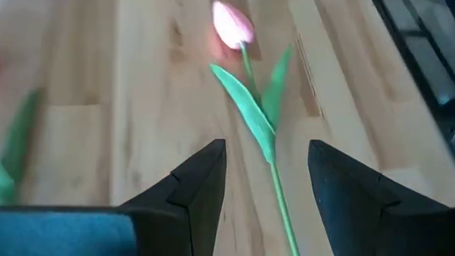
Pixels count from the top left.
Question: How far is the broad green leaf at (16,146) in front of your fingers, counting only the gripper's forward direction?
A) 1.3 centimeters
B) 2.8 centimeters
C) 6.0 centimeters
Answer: C) 6.0 centimeters

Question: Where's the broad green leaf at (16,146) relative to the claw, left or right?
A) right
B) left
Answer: B) left

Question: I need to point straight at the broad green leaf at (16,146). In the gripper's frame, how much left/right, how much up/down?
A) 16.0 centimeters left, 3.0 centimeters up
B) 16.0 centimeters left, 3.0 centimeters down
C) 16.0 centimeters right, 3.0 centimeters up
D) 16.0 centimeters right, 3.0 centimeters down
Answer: B) 16.0 centimeters left, 3.0 centimeters down

